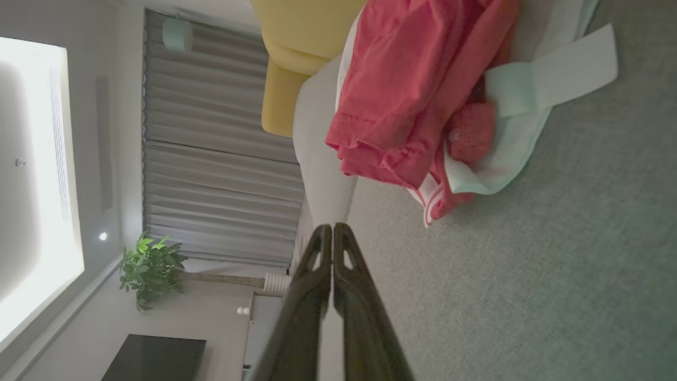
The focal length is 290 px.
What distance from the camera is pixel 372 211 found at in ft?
1.039

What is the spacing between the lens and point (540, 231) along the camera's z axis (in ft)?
0.430

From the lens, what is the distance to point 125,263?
3041 millimetres

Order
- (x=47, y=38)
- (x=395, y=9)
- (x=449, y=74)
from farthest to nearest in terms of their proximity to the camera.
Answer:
(x=47, y=38) → (x=395, y=9) → (x=449, y=74)

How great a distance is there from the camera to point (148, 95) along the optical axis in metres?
3.283

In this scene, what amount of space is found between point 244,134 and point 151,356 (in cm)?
250.4

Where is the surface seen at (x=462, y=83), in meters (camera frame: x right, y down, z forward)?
(0.057, -0.049, 0.137)

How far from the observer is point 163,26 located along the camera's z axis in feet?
8.764

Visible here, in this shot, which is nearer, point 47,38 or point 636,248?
point 636,248

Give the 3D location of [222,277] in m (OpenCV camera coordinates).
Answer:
(-1.390, 1.044, 3.338)

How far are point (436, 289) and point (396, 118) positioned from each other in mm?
116

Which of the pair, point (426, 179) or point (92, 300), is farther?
point (92, 300)

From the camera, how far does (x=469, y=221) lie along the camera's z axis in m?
0.171

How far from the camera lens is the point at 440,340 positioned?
0.174 metres

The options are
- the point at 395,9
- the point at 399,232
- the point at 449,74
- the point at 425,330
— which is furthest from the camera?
the point at 399,232

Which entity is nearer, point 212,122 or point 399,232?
point 399,232

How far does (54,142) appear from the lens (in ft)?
7.682

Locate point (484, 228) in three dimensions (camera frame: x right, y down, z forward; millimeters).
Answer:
(81, 21, 160)

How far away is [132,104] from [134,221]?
147.2 cm

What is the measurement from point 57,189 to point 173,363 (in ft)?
6.102

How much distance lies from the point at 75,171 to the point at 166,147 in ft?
3.232

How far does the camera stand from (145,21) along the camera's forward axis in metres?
3.070

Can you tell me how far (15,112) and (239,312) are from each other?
8.382 feet
